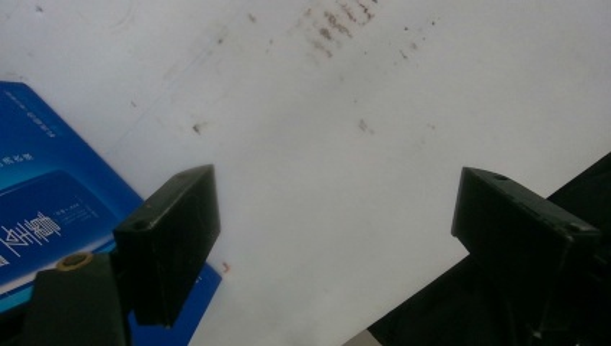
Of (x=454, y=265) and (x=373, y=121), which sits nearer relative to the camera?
(x=373, y=121)

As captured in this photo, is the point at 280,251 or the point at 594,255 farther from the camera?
the point at 280,251

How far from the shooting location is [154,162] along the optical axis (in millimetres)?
281

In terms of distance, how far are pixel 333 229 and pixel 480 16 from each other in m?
0.215

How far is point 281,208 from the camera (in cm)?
28.9

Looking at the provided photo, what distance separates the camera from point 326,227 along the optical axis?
0.293 metres

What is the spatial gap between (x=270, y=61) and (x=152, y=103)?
108 mm

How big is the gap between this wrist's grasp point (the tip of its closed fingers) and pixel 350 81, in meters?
0.172

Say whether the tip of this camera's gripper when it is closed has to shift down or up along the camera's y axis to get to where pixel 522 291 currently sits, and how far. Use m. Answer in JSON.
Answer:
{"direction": "down", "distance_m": 0.021}

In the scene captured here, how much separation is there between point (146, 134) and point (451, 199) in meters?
0.280

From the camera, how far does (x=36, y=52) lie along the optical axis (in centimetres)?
26.0

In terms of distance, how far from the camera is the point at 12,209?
0.184 meters

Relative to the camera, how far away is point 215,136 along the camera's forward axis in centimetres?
27.4

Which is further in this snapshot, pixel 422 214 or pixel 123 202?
pixel 422 214

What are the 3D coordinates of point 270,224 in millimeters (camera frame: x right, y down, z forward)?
(-33, 48, 293)

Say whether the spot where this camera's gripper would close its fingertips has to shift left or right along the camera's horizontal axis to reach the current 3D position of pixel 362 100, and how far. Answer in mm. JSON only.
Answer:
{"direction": "right", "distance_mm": 38}

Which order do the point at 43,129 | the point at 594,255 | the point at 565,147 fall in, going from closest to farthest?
1. the point at 594,255
2. the point at 43,129
3. the point at 565,147

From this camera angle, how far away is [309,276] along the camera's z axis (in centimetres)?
30.6

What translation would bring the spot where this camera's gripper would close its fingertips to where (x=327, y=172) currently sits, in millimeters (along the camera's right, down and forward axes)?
(10, -8, 167)

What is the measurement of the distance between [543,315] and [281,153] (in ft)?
0.741

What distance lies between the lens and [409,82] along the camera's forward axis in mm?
260

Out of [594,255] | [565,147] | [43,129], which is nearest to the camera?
[594,255]

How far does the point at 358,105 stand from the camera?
265 mm

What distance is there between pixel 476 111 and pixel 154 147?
281 millimetres

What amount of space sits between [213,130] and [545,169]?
0.295 m

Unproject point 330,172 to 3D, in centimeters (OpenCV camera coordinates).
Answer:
(2.2, -0.1, 28.0)

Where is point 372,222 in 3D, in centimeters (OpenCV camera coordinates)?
(6.2, 4.6, 29.1)
